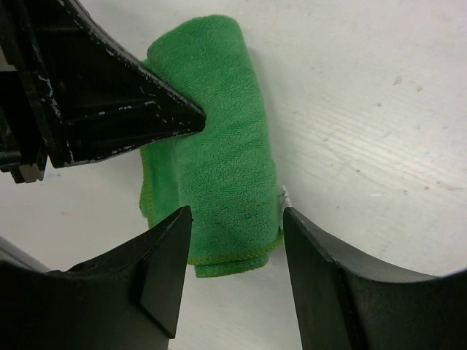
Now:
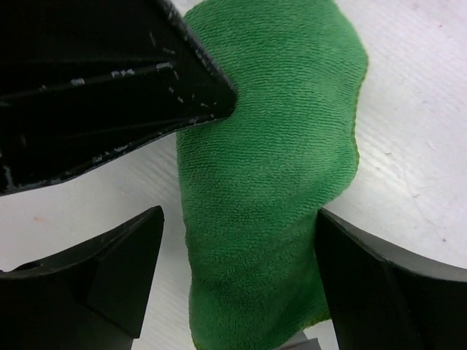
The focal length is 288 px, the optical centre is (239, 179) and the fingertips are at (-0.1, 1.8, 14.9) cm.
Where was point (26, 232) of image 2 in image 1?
[58, 226]
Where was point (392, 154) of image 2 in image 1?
[299, 112]
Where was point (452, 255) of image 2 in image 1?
[369, 182]
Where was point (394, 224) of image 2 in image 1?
[314, 165]
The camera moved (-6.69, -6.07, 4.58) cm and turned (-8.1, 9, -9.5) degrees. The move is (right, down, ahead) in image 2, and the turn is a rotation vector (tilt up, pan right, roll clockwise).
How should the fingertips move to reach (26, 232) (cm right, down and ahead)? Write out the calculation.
Same point in image 1: (58, 226)
Lens distortion: small
Corrected for the turn = (58, 226) rotated by (8.1, -9, 9.5) degrees = (-14, 150)
Parallax in y = 150 - 232 = -82 px
Pixels from centre = 150 - 179 = -29 px
Depth = (focal length × move down - pixels from centre × move ahead) / parallax = (288 × (-6.07) - (-29) × 4.58) / (-82) = (-1748.16 - (-132.82)) / (-82) = -1615.34 / (-82) = 19.7 cm
Right of the camera ≈ -14.8 cm
Down from the camera ≈ 3.7 cm
Offset = (right, down, depth) - fingertips = (-14.8, 3.7, 19.7) - (-0.1, 1.8, 14.9) = (-14.7, 1.9, 4.8) cm
If I closed now, would that point be between the fingertips? no
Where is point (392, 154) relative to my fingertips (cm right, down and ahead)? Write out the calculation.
Same point in image 1: (299, 112)
Lens distortion: small
Corrected for the turn = (299, 112) rotated by (8.1, -9, 9.5) degrees = (268, 77)
Parallax in x = 268 - 392 = -124 px
Pixels from centre = 268 - 239 = 29 px
Depth = (focal length × move right - pixels from centre × move ahead) / parallax = (288 × (-6.69) - 29 × 4.58) / (-124) = (-1926.72 - 132.82) / (-124) = -2059.54 / (-124) = 16.6 cm
Right of the camera = (x - centre x) × depth / focal length = (392 - 239) × 16.6 / 288 = 8.8 cm
Down from the camera = (y - centre y) × depth / focal length = (154 - 179) × 16.6 / 288 = -1.4 cm
Offset = (right, down, depth) - fingertips = (8.8, -1.4, 16.6) - (-0.1, 1.8, 14.9) = (8.9, -3.2, 1.7) cm
If I closed now, would that point be between the fingertips? no
